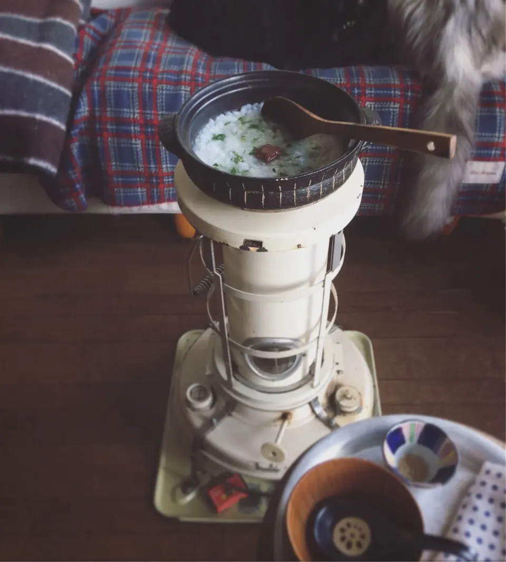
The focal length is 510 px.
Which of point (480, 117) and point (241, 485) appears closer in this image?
point (241, 485)

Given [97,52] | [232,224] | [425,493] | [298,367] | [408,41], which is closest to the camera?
[425,493]

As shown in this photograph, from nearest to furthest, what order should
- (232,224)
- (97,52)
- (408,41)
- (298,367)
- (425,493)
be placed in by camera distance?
(425,493)
(232,224)
(298,367)
(408,41)
(97,52)

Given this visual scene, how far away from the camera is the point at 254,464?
1061mm

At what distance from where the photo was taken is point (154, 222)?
69.3 inches

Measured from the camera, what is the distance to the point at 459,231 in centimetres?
169

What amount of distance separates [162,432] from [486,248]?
3.75ft

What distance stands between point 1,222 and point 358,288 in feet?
4.04

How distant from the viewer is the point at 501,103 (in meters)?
1.29

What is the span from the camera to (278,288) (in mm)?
874

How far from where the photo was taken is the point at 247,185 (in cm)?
68

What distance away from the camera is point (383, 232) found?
1.69 metres

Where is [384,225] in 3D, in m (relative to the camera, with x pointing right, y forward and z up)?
(0.44, 1.71, 0.19)

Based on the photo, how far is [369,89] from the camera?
51.4 inches

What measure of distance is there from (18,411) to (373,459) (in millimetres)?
985

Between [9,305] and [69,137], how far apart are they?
0.53 m

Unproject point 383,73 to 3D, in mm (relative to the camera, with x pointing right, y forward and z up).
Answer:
(337, 1324, 534)

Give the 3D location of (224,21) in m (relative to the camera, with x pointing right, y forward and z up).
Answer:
(-0.08, 1.39, 0.70)

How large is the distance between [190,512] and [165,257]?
0.80 m

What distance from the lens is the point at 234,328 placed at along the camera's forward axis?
3.28ft

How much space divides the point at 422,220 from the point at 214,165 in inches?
31.3

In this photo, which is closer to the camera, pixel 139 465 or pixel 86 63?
pixel 139 465
